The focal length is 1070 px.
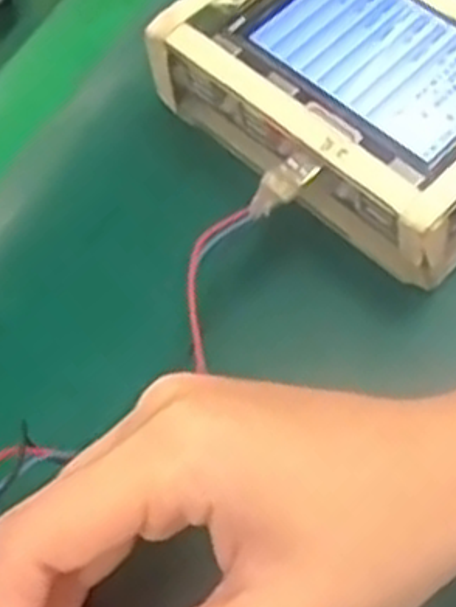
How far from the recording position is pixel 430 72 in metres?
0.367

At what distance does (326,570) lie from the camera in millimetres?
250

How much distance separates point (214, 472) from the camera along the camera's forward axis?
24.6cm

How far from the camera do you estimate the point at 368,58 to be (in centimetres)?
37.2

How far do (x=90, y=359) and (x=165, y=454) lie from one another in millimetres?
154

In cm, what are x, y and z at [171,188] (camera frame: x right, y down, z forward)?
(-2.1, -4.3, 40.4)

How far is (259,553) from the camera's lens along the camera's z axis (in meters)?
0.250

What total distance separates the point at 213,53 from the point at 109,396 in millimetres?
128

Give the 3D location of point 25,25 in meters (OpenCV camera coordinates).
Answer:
(-0.088, -0.121, 0.465)

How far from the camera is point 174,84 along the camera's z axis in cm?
40.2

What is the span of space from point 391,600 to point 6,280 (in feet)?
0.668

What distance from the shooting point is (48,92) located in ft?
1.421

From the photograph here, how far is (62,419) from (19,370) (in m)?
0.023

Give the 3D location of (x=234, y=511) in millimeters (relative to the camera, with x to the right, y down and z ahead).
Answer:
(2, 47, 247)

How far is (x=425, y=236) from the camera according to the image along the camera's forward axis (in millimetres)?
335

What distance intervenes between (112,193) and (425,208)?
0.418ft

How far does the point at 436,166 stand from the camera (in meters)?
0.347

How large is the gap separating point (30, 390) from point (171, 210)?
83mm
